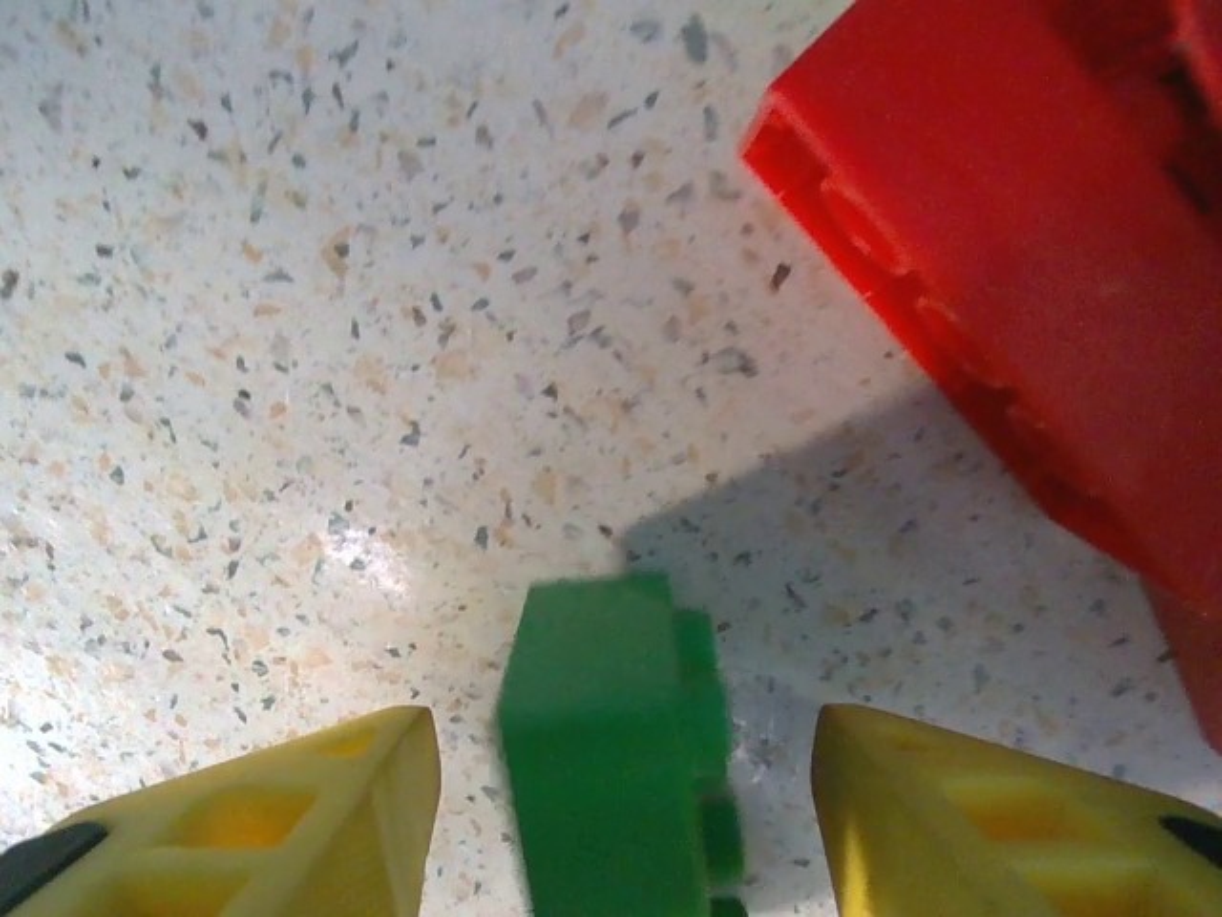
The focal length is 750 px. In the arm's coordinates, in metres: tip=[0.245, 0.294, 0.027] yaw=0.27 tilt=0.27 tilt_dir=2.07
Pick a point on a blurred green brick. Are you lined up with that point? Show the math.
Blurred green brick: pixel (608, 784)
Spot straight below the gripper: (624, 743)
Gap right in the picture: about 0.000 m
Gap up in the picture: about 0.010 m (measured in the arm's xy plane; from this camera angle, the point appears below the landing spot)
Picture right, in the arm's axes = (cos(yaw), sin(yaw)) = (cos(0.27), sin(0.27)) = (0.964, 0.267)
Picture up, in the arm's axes = (-sin(yaw), cos(yaw)) = (-0.267, 0.964)
Move = gap right * picture right + gap up * picture up = 0.000 * (0.964, 0.267) + 0.010 * (-0.267, 0.964) = (-0.003, 0.010) m
Goal = tip + move = (0.245, 0.294) + (-0.003, 0.010) = (0.242, 0.304) m
Length of the move = sqrt((-0.003)^2 + 0.010^2) = 0.010 m
Lined up (within 0.02 m)? 0.010 < 0.02, so yes
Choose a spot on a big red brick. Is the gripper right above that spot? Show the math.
Big red brick: pixel (1032, 287)
Spot straight below the gripper: (624, 743)
Gap right in the picture: about 0.036 m
Gap up in the picture: about 0.054 m
Picture right, in the arm's axes = (cos(yaw), sin(yaw)) = (cos(0.27), sin(0.27)) = (0.964, 0.267)
Picture up, in the arm's axes = (-sin(yaw), cos(yaw)) = (-0.267, 0.964)
Move = gap right * picture right + gap up * picture up = 0.036 * (0.964, 0.267) + 0.054 * (-0.267, 0.964) = (0.020, 0.062) m
Goal = tip + move = (0.245, 0.294) + (0.020, 0.062) = (0.265, 0.356) m
Length of the move = sqrt(0.020^2 + 0.062^2) = 0.065 m
Lined up (within 0.02 m)? 0.065 >= 0.02, so no
